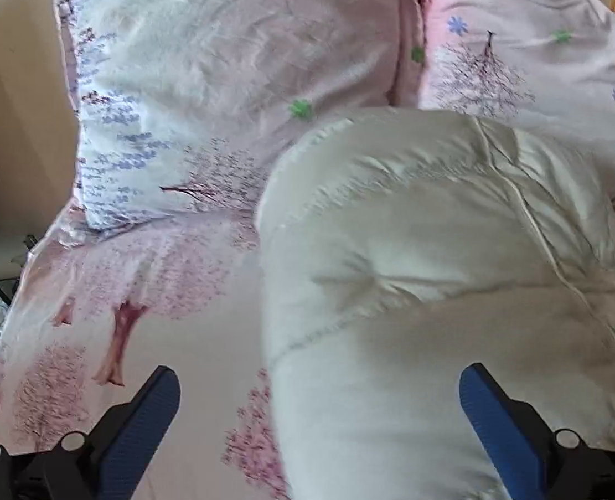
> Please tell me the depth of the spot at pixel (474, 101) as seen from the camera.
337 millimeters.
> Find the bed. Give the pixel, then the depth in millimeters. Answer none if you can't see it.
(167, 468), 213 millimeters
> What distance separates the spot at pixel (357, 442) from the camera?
129 millimeters.
